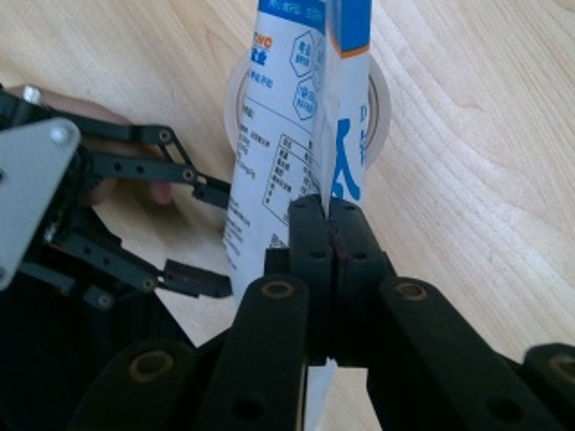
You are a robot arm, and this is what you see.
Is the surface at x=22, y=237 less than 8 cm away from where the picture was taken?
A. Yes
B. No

B

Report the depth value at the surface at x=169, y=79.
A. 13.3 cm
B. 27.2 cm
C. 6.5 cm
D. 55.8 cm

B

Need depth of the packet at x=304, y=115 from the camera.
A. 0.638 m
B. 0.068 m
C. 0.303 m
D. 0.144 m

D

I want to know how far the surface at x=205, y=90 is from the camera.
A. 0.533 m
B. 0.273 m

B

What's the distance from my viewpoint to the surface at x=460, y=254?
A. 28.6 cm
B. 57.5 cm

A

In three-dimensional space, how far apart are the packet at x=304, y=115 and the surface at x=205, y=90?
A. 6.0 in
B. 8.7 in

A

